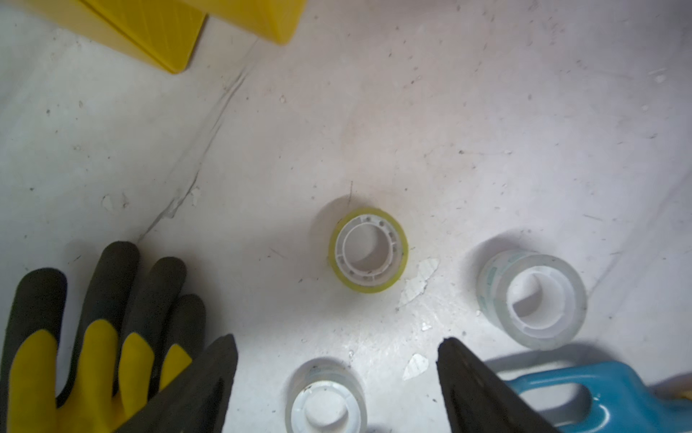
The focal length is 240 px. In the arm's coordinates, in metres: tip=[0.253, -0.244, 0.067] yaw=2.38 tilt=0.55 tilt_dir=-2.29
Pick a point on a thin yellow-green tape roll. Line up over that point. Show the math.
Thin yellow-green tape roll: at (368, 249)
Spot straight below the gripper: (342, 309)
Offset right in the image ≈ 0.016 m
Offset up in the image ≈ 0.034 m
Image right, in the arm's axes = (cos(yaw), sin(yaw)) = (cos(2.38), sin(2.38)) = (-0.724, 0.690)
Image up, in the arm's axes = (-sin(yaw), cos(yaw)) = (-0.690, -0.724)
Move = offset right × image right + offset up × image up = 0.016 × (-0.724, 0.690) + 0.034 × (-0.690, -0.724) = (-0.035, -0.014) m
Target = tip + move = (0.253, -0.244) + (-0.035, -0.014) = (0.218, -0.258) m
Distance to move = √((-0.035)² + (-0.014)²) = 0.038 m
Already lined up (within 0.02 m)? 0.038 ≥ 0.02, so no
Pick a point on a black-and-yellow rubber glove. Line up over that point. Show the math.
Black-and-yellow rubber glove: at (94, 338)
Spot straight below the gripper: (342, 309)
Offset right in the image ≈ -0.123 m
Offset up in the image ≈ -0.006 m
Image right, in the arm's axes = (cos(yaw), sin(yaw)) = (cos(2.38), sin(2.38)) = (-0.724, 0.690)
Image up, in the arm's axes = (-sin(yaw), cos(yaw)) = (-0.690, -0.724)
Move = offset right × image right + offset up × image up = -0.123 × (-0.724, 0.690) + (-0.006) × (-0.690, -0.724) = (0.093, -0.081) m
Target = tip + move = (0.253, -0.244) + (0.093, -0.081) = (0.346, -0.325) m
Distance to move = √(0.093² + (-0.081)²) = 0.123 m
Already lined up (within 0.02 m)? 0.123 ≥ 0.02, so no
